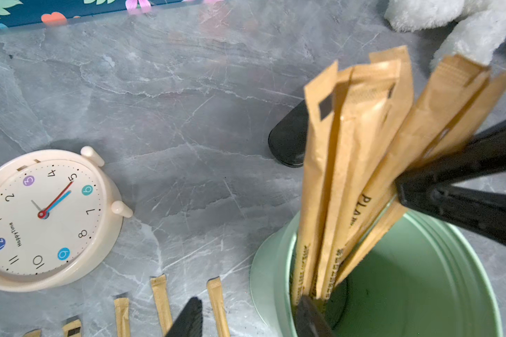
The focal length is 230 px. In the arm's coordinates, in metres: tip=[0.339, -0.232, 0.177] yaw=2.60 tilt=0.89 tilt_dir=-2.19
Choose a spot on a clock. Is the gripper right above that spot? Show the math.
Clock: pixel (45, 212)
Where the gripper would land: (237, 294)
Offset right in the image ~ -0.188 m
Offset up in the image ~ 0.069 m
Image right, in the arm's axes = (cos(yaw), sin(yaw)) = (cos(2.60), sin(2.60)) = (-0.857, 0.516)
Image up, in the arm's axes = (-sin(yaw), cos(yaw)) = (-0.516, -0.857)
Move = offset right * image right + offset up * image up = -0.188 * (-0.857, 0.516) + 0.069 * (-0.516, -0.857) = (0.126, -0.156) m
Goal = tip + move = (0.339, -0.232) + (0.126, -0.156) = (0.465, -0.388) m
Distance to move = sqrt(0.126**2 + (-0.156)**2) = 0.201 m
Lined up (within 0.02 m)? 0.201 >= 0.02, so no
